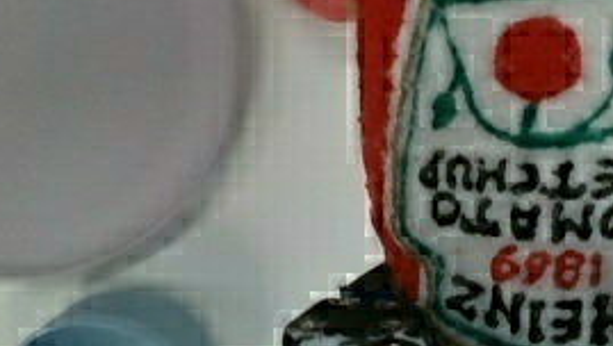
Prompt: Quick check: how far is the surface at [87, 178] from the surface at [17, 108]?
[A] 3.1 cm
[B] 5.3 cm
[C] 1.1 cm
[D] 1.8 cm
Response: B

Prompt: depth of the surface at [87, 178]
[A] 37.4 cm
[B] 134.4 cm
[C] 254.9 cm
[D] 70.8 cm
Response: A

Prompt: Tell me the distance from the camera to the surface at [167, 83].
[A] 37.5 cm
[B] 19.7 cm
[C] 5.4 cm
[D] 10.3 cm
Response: A

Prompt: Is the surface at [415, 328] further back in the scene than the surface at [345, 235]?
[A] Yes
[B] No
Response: B

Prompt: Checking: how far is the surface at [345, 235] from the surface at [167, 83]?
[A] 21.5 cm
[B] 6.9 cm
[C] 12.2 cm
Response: C

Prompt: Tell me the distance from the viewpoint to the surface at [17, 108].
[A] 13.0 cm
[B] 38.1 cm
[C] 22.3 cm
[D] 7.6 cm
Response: B

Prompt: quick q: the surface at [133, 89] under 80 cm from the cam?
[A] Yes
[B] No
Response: A

